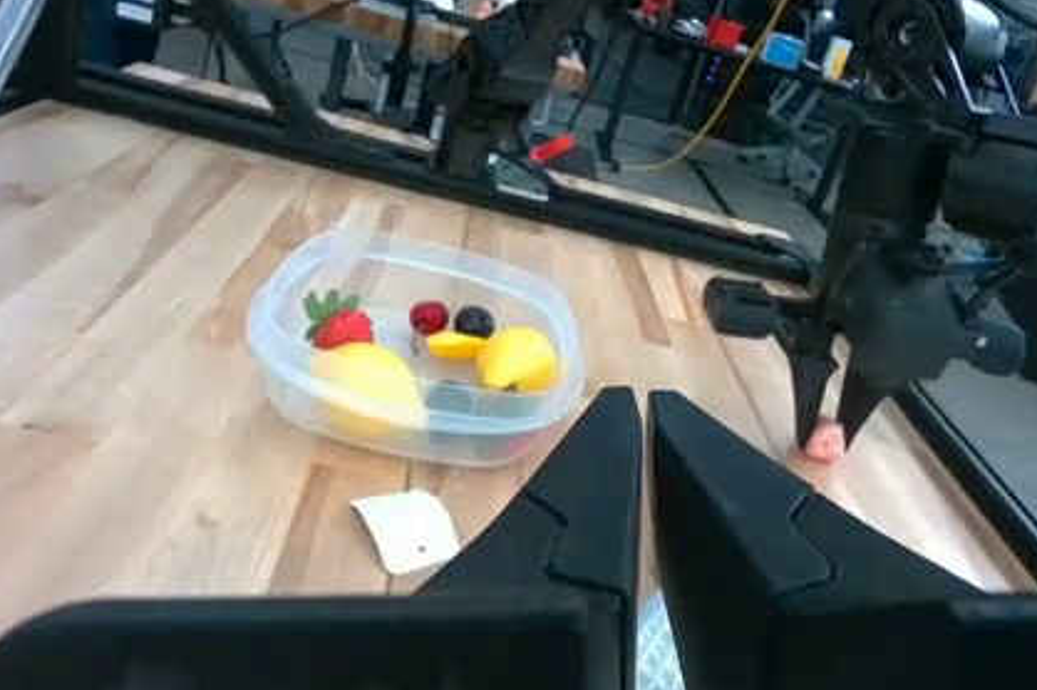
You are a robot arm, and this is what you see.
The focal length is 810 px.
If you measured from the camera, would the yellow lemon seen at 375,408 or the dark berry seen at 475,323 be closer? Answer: the yellow lemon
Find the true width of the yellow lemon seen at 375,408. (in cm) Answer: approx. 4.2 cm
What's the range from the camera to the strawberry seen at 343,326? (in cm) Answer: approx. 41.9 cm
